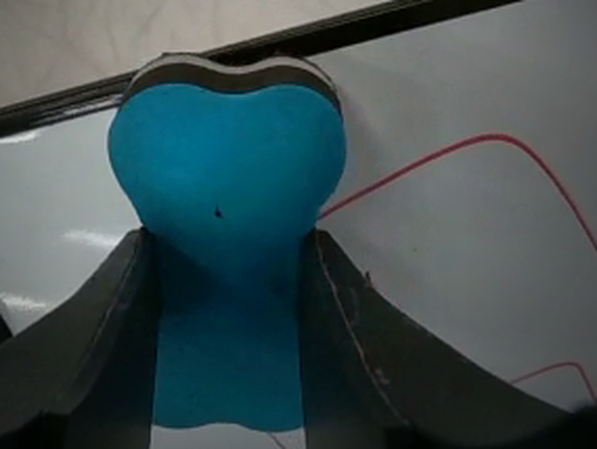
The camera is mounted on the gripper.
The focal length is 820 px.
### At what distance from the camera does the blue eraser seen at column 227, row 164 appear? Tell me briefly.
13.2 centimeters, roughly.

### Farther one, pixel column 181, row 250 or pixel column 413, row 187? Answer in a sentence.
The more distant is pixel column 413, row 187.

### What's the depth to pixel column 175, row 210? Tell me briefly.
Maybe 13.6 centimeters.

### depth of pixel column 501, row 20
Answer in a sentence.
That's 15.4 centimeters.

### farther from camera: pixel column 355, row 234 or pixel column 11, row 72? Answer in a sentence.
Pixel column 11, row 72 sits farther back.

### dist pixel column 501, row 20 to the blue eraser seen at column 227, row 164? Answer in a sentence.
It's about 6.2 centimeters.

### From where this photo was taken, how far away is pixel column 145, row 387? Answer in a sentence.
That's 11.0 centimeters.

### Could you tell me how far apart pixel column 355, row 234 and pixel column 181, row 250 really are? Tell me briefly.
4.9 centimeters

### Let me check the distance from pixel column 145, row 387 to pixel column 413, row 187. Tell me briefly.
8.4 centimeters

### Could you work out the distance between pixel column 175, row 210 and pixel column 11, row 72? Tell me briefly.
Looks like 25.7 centimeters.

